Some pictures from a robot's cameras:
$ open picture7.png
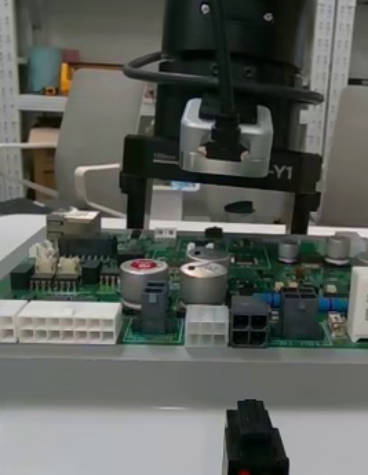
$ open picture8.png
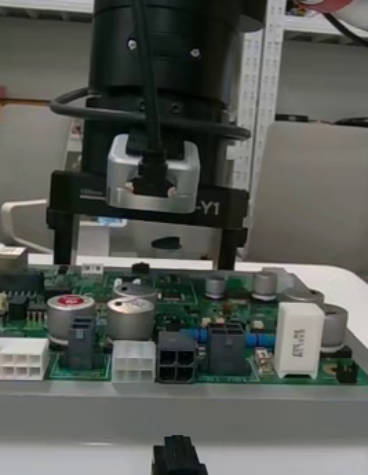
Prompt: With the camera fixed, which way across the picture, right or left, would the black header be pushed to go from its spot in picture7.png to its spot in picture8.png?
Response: Left

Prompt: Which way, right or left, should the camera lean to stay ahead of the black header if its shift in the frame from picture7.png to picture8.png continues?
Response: Left

